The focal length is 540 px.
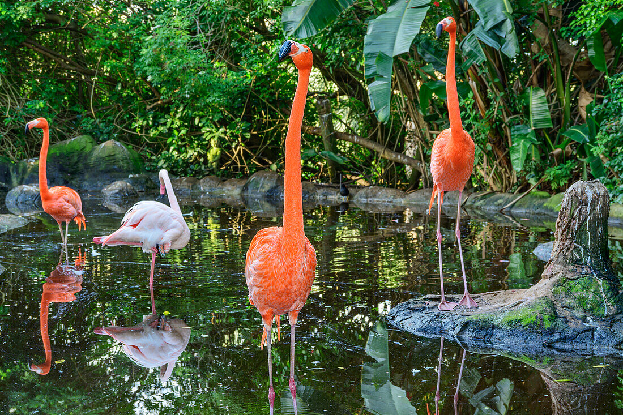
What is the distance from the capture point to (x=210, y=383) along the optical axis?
3.22 meters

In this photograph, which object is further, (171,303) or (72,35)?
(72,35)

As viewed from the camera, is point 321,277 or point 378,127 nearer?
point 321,277

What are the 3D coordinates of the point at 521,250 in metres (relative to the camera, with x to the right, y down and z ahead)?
(2.66, 0.54, 6.82)

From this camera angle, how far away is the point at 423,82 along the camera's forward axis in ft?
32.2

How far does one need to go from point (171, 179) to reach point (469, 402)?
47.0ft

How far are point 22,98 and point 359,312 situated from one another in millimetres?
14789

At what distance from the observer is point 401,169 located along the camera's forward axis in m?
14.6

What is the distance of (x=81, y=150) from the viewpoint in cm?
1556

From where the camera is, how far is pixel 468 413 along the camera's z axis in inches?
113

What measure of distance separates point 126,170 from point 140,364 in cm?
1305

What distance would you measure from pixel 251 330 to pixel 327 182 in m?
11.7

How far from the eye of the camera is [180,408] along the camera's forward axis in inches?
114

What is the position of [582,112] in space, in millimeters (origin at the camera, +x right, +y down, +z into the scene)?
(4933, -1722, 9820)

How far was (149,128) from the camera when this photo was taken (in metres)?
17.4

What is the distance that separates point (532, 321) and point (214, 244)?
4808 mm

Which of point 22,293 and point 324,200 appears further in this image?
point 324,200

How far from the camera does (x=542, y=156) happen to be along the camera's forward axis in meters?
10.3

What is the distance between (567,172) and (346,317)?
23.1 feet

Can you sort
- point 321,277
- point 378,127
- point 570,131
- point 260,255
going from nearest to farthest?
point 260,255
point 321,277
point 570,131
point 378,127

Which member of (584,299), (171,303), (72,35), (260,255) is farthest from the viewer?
(72,35)

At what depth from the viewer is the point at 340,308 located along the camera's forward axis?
4.63 metres

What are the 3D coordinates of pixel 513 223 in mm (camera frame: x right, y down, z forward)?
(3451, 270, 9195)
